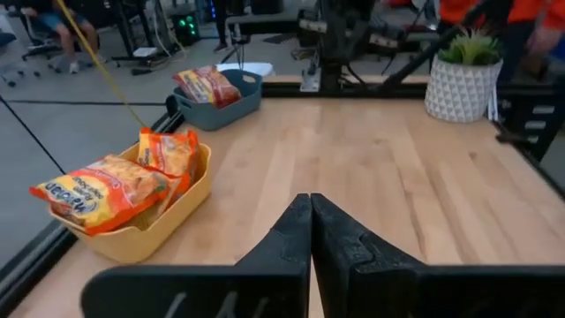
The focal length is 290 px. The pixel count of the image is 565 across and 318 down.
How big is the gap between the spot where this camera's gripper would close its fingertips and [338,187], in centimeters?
38.1

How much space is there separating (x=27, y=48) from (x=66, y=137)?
8.921ft

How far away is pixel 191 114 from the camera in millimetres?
652

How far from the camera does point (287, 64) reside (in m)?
3.03

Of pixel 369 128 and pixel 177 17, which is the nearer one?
pixel 369 128

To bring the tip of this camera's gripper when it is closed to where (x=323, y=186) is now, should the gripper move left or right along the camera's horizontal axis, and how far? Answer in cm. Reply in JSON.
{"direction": "right", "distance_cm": 5.5}

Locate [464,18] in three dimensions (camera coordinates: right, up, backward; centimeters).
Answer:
(38.8, 31.0, -60.9)

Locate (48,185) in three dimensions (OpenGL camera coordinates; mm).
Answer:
(-296, -29, -354)

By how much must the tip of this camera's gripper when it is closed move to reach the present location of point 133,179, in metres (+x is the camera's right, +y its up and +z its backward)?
(-0.208, -0.004, -0.262)

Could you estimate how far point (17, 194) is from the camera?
6.142 ft

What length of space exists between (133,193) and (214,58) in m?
4.23

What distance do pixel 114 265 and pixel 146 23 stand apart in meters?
4.57

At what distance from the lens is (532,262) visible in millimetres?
348

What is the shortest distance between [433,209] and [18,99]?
4.42m

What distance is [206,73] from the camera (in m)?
0.68

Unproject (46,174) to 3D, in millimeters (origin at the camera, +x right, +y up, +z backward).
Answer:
(-1725, -92, -2044)

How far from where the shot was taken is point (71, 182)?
0.36 m

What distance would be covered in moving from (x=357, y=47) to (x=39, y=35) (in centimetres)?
538.9

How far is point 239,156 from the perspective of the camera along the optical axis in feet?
1.88

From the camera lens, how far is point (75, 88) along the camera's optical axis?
3.48 meters

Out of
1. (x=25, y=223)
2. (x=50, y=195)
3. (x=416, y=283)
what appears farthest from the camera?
(x=25, y=223)

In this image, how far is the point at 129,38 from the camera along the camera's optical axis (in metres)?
4.11

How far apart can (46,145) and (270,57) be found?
2.35m

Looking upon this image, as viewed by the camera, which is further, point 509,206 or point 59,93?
point 59,93

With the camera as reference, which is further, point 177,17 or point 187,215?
point 177,17

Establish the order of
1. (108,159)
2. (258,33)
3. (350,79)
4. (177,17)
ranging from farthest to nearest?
1. (177,17)
2. (258,33)
3. (350,79)
4. (108,159)

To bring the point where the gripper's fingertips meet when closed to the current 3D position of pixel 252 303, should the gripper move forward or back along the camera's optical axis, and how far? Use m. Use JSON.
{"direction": "back", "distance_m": 0.074}
